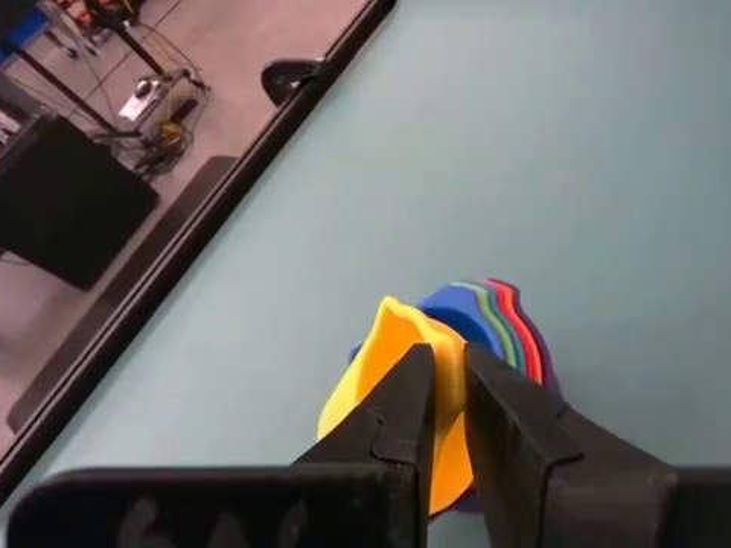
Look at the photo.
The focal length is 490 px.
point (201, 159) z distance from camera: 2.79 m
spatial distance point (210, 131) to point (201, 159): 0.25 m
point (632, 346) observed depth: 0.21 m
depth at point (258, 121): 2.71 m
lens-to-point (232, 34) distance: 3.69 m
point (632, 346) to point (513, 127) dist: 0.17 m
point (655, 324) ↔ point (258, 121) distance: 2.73 m
